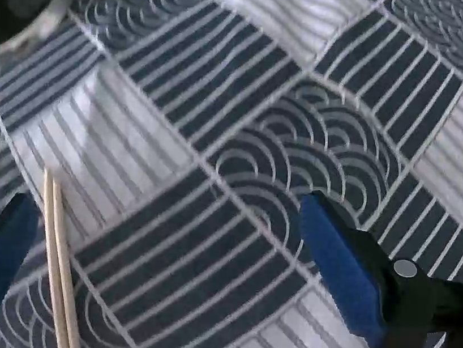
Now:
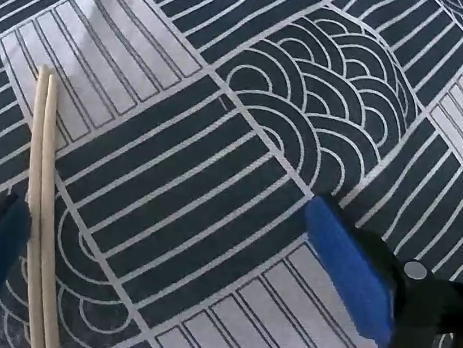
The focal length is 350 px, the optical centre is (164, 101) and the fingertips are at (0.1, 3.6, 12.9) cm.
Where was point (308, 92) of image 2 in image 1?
[292, 170]
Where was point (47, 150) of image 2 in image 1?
[60, 245]
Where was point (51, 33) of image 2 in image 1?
[56, 134]
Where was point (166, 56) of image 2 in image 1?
[160, 150]
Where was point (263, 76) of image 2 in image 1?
[249, 162]
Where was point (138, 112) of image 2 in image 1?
[141, 206]
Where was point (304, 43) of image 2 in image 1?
[287, 122]
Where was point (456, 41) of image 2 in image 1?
[441, 82]
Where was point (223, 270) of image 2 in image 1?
[224, 332]
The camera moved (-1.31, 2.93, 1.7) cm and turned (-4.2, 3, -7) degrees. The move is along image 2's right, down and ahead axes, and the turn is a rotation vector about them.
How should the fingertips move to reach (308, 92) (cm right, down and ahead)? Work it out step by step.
In image 1: (292, 170)
Lens distortion: too large to triangulate
Depth ≈ 13.5 cm
Right of the camera ≈ 5.9 cm
Down from the camera ≈ -0.4 cm
Offset = (right, down, depth) − fingertips = (5.9, -0.4, 13.5) − (0.1, 3.6, 12.9) = (5.8, -4.0, 0.6) cm
Between the fingers? no
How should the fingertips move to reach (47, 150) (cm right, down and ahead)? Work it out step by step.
In image 1: (60, 245)
Lens distortion: too large to triangulate
Depth ≈ 13.1 cm
Right of the camera ≈ -4.6 cm
Down from the camera ≈ 1.9 cm
Offset = (right, down, depth) − fingertips = (-4.6, 1.9, 13.1) − (0.1, 3.6, 12.9) = (-4.7, -1.7, 0.2) cm
Between the fingers? maybe
